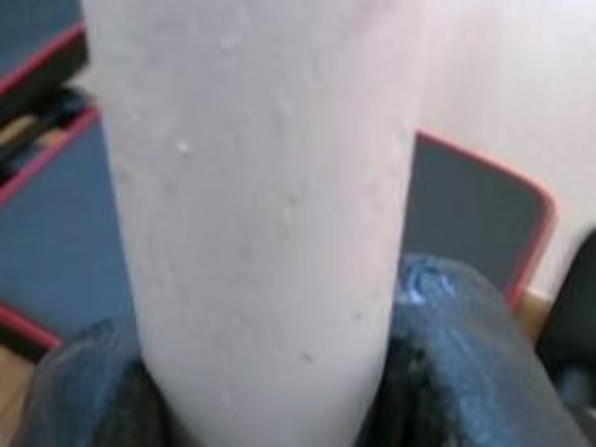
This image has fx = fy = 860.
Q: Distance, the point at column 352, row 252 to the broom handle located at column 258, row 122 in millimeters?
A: 12 millimeters
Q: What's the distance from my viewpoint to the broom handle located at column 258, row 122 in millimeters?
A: 58 millimeters
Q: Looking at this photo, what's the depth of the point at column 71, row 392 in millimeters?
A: 72 millimeters
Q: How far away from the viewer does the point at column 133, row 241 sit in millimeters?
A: 67 millimeters
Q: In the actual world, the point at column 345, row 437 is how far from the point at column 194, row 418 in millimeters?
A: 13 millimeters
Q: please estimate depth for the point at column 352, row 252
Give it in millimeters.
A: 63 millimeters
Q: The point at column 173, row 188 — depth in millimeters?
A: 60 millimeters
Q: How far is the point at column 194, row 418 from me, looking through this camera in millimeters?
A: 72 millimeters
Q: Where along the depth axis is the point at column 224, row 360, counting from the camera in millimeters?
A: 67 millimeters
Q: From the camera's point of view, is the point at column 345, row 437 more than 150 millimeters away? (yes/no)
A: No
